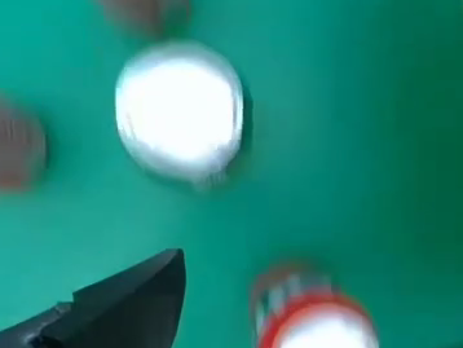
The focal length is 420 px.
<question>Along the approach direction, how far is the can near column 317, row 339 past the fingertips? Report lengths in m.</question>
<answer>Roughly 0.062 meters ahead of the tips.</answer>
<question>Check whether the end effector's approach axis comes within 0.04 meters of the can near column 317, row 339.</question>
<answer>No.</answer>
